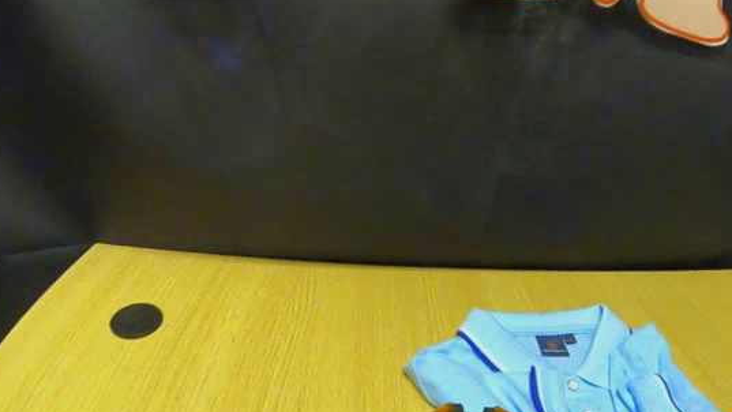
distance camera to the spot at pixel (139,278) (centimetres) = 40.5
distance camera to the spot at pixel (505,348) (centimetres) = 32.4
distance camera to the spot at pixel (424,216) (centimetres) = 42.3
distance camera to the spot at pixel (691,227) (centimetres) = 42.3
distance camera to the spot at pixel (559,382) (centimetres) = 28.0
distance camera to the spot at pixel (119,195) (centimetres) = 40.0
